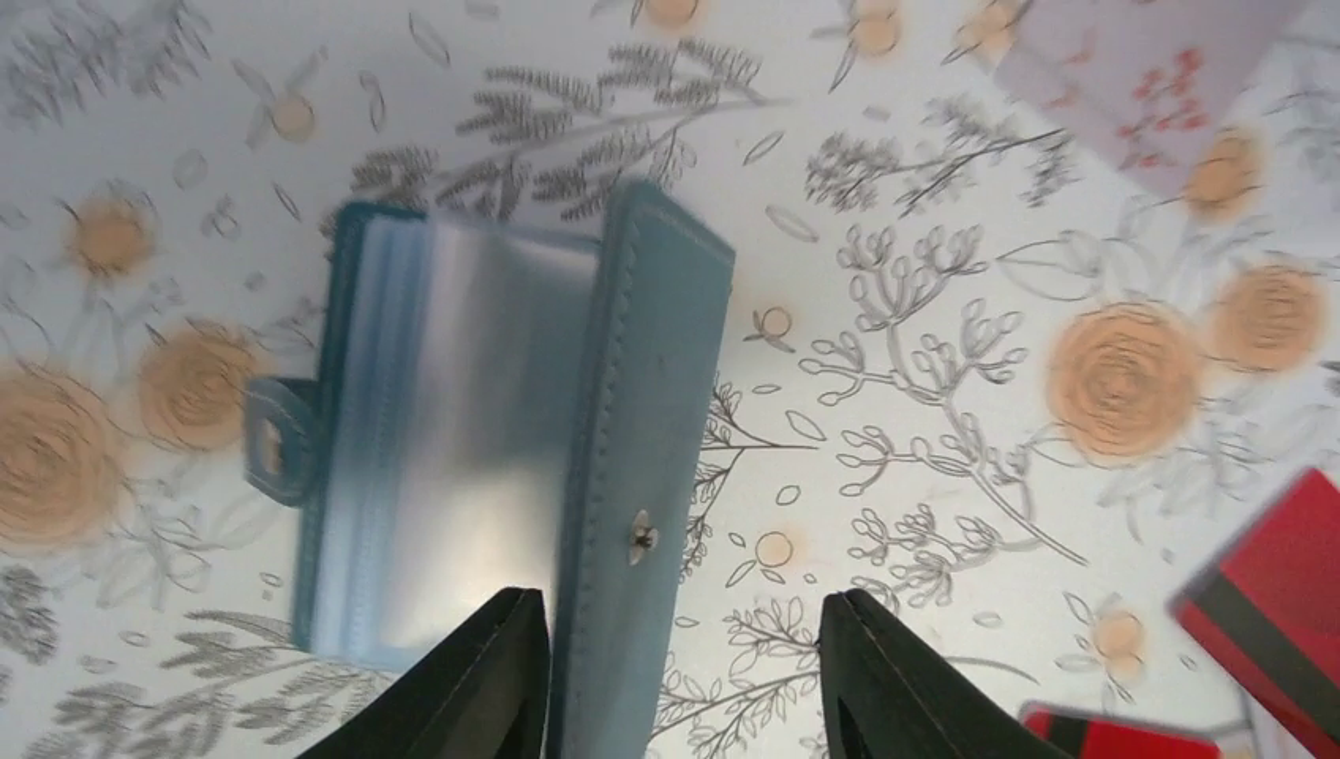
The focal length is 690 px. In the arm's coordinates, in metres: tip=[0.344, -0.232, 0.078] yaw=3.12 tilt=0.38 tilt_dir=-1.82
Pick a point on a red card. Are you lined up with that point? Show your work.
Red card: at (1258, 609)
Going straight down, the gripper lands at: (659, 502)
Offset right in the picture ≈ 0.155 m
Offset up in the picture ≈ -0.033 m
Picture right, in the arm's axes = (cos(yaw), sin(yaw)) = (cos(3.12), sin(3.12)) = (-1.000, 0.022)
Picture up, in the arm's axes = (-sin(yaw), cos(yaw)) = (-0.022, -1.000)
Move = offset right * picture right + offset up * picture up = 0.155 * (-1.000, 0.022) + (-0.033) * (-0.022, -1.000) = (-0.154, 0.036) m
Target = tip + move = (0.344, -0.232) + (-0.154, 0.036) = (0.190, -0.196) m
Length of the move = sqrt((-0.154)^2 + 0.036^2) = 0.158 m
Lined up (within 0.02 m)? 0.158 >= 0.02, so no
